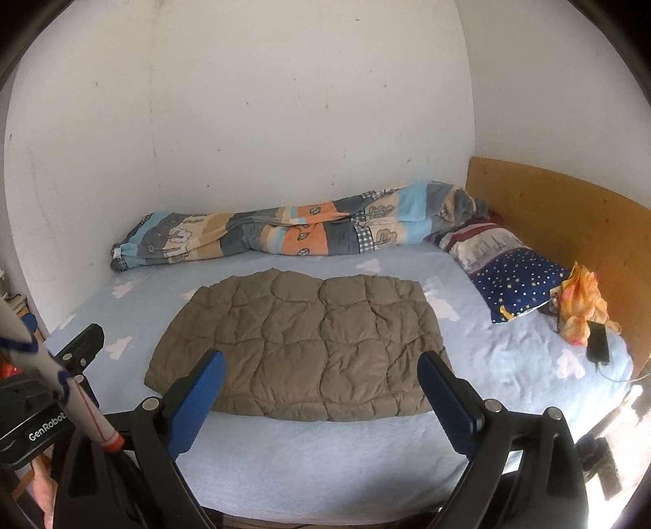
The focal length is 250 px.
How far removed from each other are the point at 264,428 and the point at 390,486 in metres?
0.217

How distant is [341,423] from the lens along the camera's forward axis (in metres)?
0.351

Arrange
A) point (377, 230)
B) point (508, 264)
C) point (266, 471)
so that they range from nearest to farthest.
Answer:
point (266, 471), point (508, 264), point (377, 230)

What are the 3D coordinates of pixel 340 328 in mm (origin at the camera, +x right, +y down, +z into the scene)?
(32, 77, 399)

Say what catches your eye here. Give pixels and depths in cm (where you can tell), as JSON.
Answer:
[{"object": "brown quilted jacket", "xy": [301, 349], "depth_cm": 37.0}, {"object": "black phone", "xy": [598, 342]}, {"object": "starry pillow", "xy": [508, 277], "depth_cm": 60.3}, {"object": "bed", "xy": [325, 460], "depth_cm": 29.9}, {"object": "wooden headboard", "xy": [561, 212]}, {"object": "rolled patterned duvet", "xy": [293, 232], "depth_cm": 96.4}]

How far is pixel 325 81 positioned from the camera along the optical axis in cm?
103.3

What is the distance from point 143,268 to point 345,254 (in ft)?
3.031

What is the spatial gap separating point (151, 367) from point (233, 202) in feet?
3.969

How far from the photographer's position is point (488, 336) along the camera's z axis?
1.601 ft

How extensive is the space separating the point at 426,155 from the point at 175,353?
1490 millimetres

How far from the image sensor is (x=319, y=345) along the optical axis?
0.378 meters

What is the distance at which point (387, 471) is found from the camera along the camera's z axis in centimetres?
27.4

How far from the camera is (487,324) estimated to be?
0.534 m

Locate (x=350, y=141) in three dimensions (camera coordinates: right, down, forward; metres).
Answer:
(0.158, -0.766, 1.209)

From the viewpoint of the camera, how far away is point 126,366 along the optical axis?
17.54 inches

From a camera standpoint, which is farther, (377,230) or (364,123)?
(364,123)

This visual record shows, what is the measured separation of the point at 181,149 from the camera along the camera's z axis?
119.1 centimetres

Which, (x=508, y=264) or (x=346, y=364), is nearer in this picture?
(x=346, y=364)
